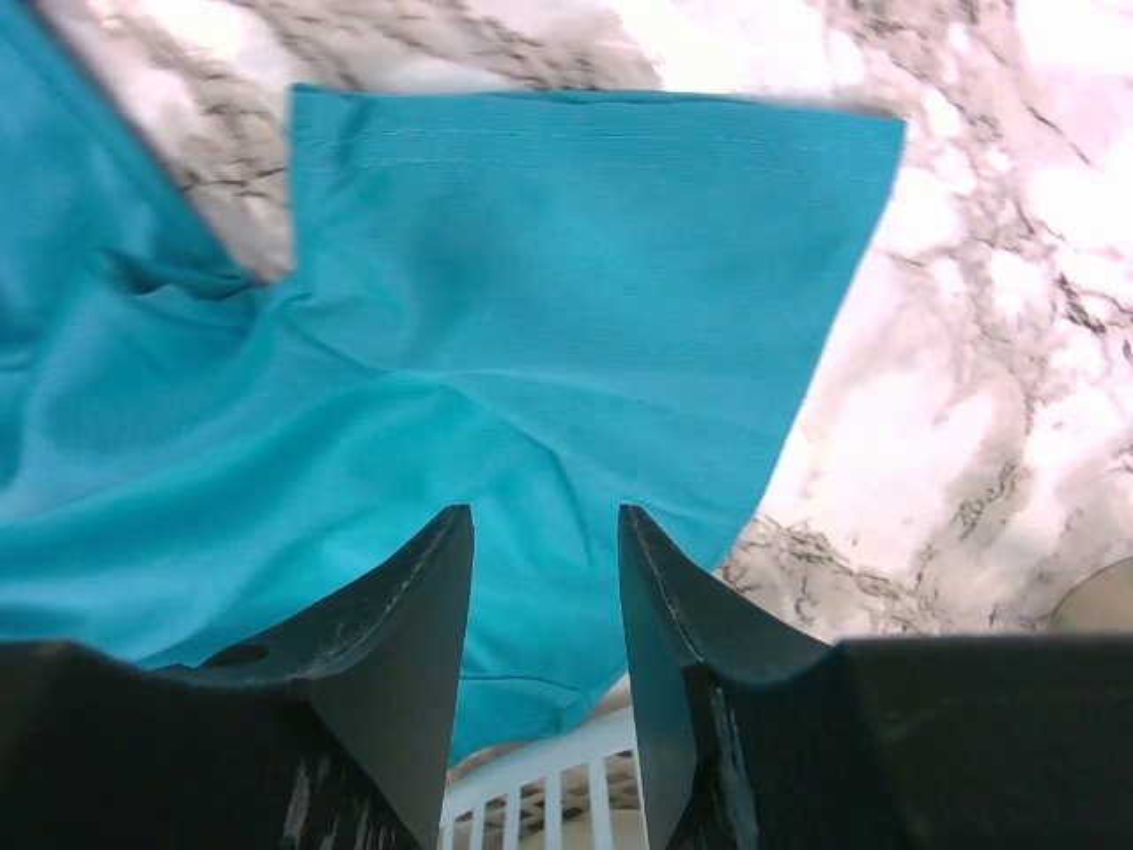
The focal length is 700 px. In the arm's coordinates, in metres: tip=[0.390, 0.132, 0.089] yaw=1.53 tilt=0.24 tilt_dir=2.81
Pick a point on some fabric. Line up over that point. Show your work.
Fabric: pixel (553, 314)
Where the gripper would land: (533, 357)
Gap right in the image ≈ 0.006 m
Gap up in the image ≈ 0.013 m
Image right, in the arm's axes = (cos(yaw), sin(yaw)) = (cos(1.53), sin(1.53)) = (0.041, 0.999)
Image up, in the arm's axes = (-sin(yaw), cos(yaw)) = (-0.999, 0.041)
Move = gap right × image right + gap up × image up = 0.006 × (0.041, 0.999) + 0.013 × (-0.999, 0.041) = (-0.013, 0.007) m
New position = tip + move = (0.390, 0.132) + (-0.013, 0.007) = (0.377, 0.139) m
Distance to move = √((-0.013)² + 0.007²) = 0.015 m
Already lined up (within 0.02 m)? 0.015 < 0.02, so yes
